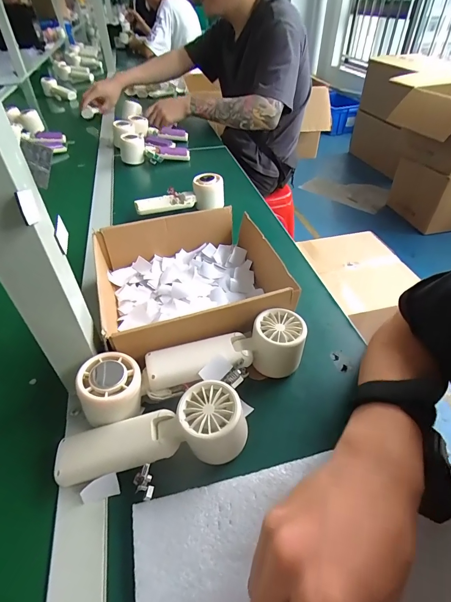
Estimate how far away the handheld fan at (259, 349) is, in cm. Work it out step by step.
Edges: (145, 356), (306, 339)
Actual span ≈ 16.8 cm
Span in pixels = √((306 − 145)² + (356 − 339)²) = 162 px
Focal length ≈ 330 px
Depth = focal length × actual span ÷ span in pixels = 330 × 16.8 ÷ 162 = 34.2 cm
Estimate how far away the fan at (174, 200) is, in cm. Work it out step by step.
Edges: (134, 201), (224, 192)
Actual span ≈ 16.8 cm
Span in pixels = √((224 − 134)² + (201 − 192)²) = 90 px
Depth = focal length × actual span ÷ span in pixels = 330 × 16.8 ÷ 90 = 61.6 cm
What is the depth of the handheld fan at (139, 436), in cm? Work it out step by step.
Edges: (57, 447), (246, 421)
Actual span ≈ 16.5 cm
Span in pixels = √((246 − 57)² + (447 − 421)²) = 191 px
Depth = focal length × actual span ÷ span in pixels = 330 × 16.5 ÷ 191 = 28.5 cm
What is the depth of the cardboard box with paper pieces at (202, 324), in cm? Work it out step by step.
Edges: (101, 338), (290, 274)
Actual span ≈ 25.9 cm
Span in pixels = √((290 − 101)² + (338 − 274)²) = 200 px
Depth = focal length × actual span ÷ span in pixels = 330 × 25.9 ÷ 200 = 42.7 cm
